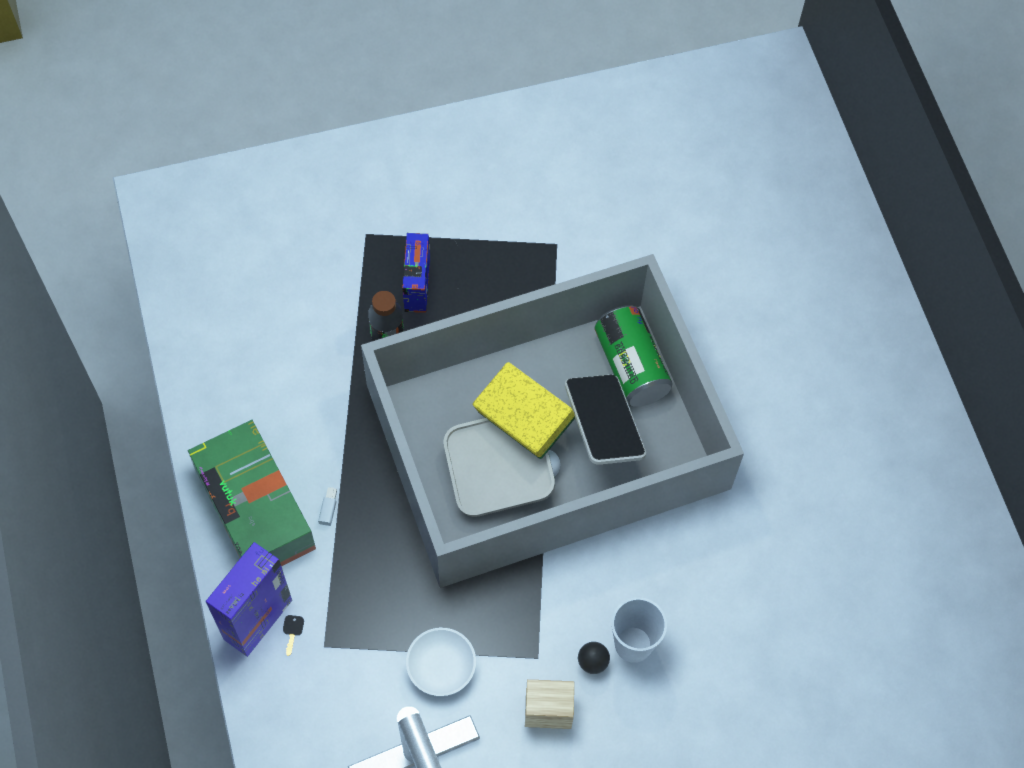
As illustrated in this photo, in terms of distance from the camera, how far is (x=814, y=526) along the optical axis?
2184 millimetres

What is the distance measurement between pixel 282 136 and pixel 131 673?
3.831 feet

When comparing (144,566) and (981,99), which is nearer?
(144,566)

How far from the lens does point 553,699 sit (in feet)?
6.631

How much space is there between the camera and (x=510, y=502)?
7.072 feet

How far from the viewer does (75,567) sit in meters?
2.234

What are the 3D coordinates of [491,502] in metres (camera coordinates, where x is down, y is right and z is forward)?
(0.151, -0.026, 2.158)

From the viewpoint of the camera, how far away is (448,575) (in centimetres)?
210.6

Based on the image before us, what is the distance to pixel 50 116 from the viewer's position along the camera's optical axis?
3266 millimetres

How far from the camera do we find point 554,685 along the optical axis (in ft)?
6.655

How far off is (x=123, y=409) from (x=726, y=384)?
1224 mm

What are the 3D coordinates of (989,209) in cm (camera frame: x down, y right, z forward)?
(-33.1, 90.5, 321.0)

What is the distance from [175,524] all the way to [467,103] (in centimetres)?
94.7

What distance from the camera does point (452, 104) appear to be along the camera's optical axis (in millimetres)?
2452

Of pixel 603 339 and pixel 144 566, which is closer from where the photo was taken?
pixel 603 339

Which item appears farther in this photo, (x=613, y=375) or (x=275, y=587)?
(x=613, y=375)

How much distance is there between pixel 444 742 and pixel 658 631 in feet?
0.958
